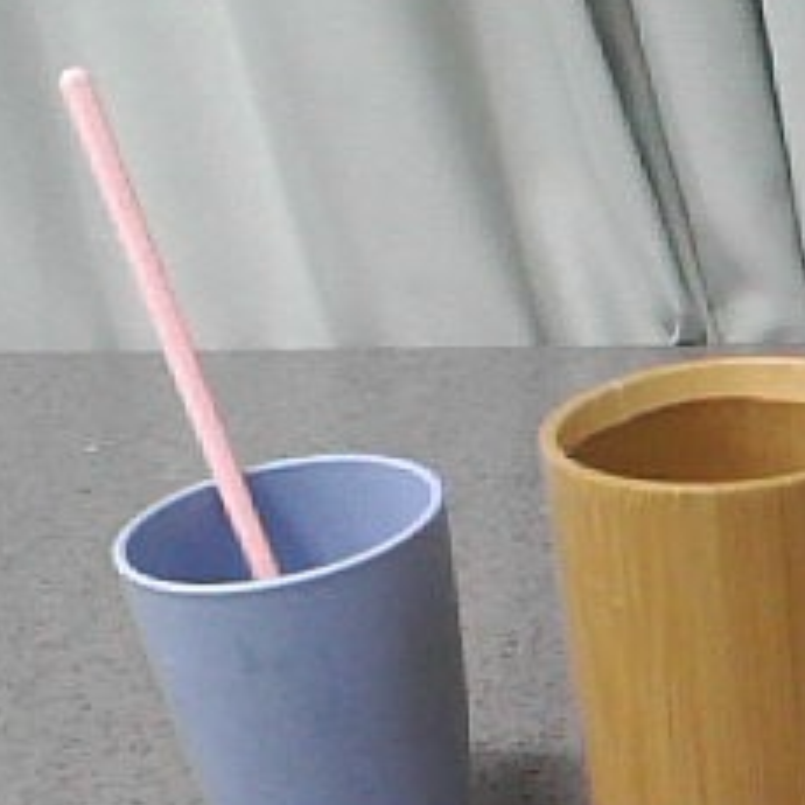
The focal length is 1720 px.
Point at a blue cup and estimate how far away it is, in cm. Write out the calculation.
Location: (313, 680)
Edge pixels: (182, 742), (461, 649)
Apparent size = sqrt((461 - 182)^2 + (742 - 649)^2) = 294 px
Physical size ≈ 6.9 cm
Depth = focal length * physical size / apparent size = 1720 * 6.9 / 294 = 40.4 cm
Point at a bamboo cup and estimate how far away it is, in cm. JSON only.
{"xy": [733, 495], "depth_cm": 33.3}
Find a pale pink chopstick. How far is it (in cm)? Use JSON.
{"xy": [78, 92], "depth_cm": 43.3}
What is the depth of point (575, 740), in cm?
51.3
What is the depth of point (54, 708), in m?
0.571
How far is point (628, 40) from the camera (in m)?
0.783
